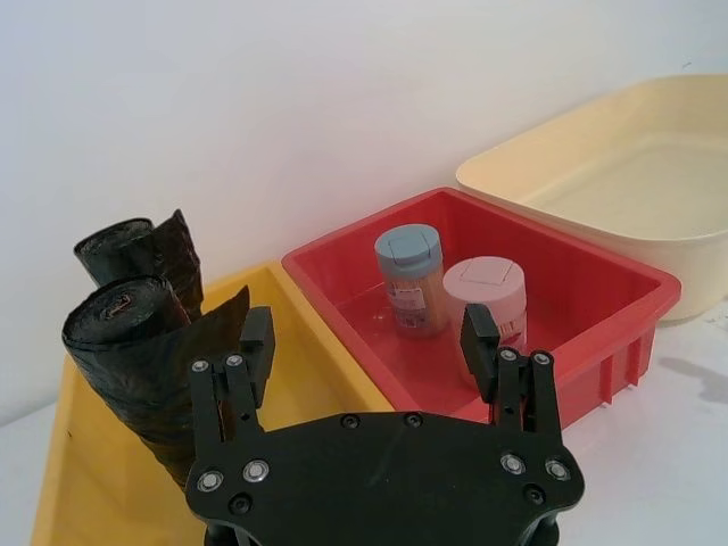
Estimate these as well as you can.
[INFO] pixel (149, 430) vs pixel (470, 61) farther: Pixel (470, 61).
[INFO] sensor-to-pixel (534, 211) distance: 35.0 centimetres.
[INFO] camera range to pixel (340, 245): 41.5 centimetres.
[INFO] distance from pixel (340, 245) to pixel (470, 61): 24.9 centimetres.
